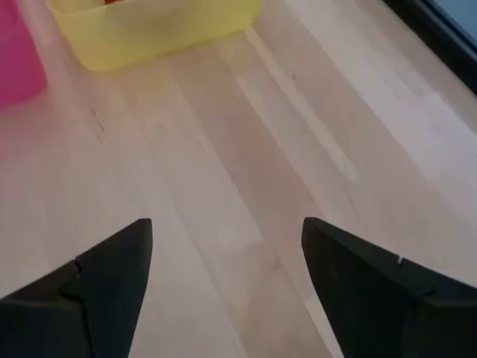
> Distance the end effector must still advance to draw even with the yellow tray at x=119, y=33? Round it. Write numbers in words.
Seventeen centimetres.
> how much to nudge the hand left or right for the yellow tray
Round it. Write numbers in words.
Left seven centimetres.
> Find the gripper-frame vertical offset from the pointing axis to the yellow tray. Round it. Write numbers in words.
Up seven centimetres.
